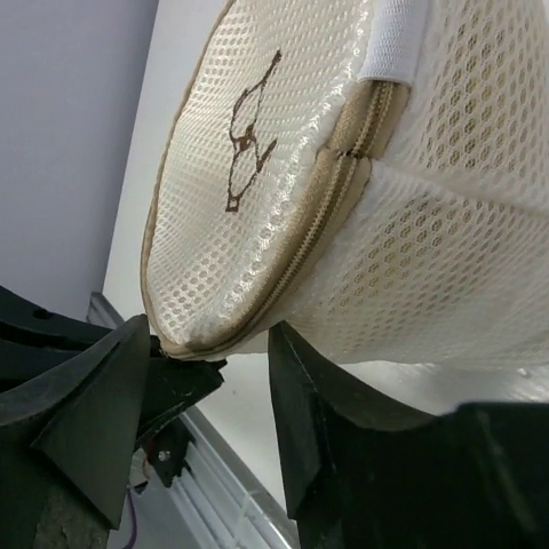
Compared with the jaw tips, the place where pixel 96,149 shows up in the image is higher.
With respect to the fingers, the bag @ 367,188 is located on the right.
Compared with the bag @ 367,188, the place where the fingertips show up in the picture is lower.
